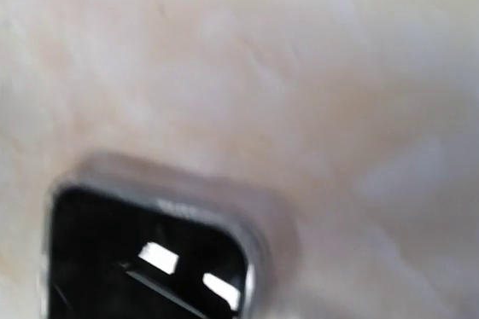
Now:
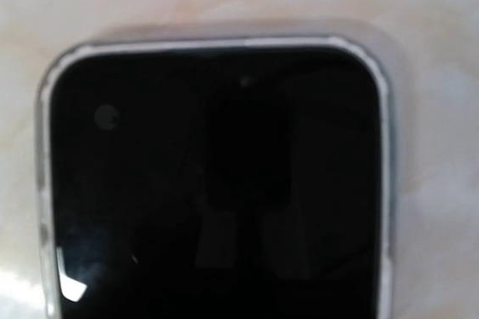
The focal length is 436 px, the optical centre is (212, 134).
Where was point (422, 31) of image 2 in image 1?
[230, 162]
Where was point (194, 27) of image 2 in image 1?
[84, 147]
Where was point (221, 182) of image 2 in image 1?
[85, 252]
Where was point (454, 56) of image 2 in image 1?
[257, 186]
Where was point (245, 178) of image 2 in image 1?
[96, 253]
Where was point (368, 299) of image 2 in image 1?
out of view
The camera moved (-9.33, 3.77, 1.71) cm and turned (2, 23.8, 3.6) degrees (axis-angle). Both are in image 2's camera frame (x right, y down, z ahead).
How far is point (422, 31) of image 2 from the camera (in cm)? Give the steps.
Same point in image 1: (230, 162)
Lens distortion: too large to triangulate
Estimated depth ≈ 9.6 cm
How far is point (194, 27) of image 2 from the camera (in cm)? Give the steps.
Same point in image 1: (84, 147)
Lens distortion: small
Corrected for the turn = (84, 147) rotated by (-2, -23.8, -3.6) degrees = (-154, 185)
Parallax in x = -154 − 194 = -348 px
Pixels from centre = -154 − 212 = -366 px
Depth = (focal length × move right − pixels from centre × move ahead) / parallax = (436 × (-9.33) − (-366) × 1.71) / (-348) = (-4067.88 − (-625.86)) / (-348) = -3442.02 / (-348) = 9.9 cm
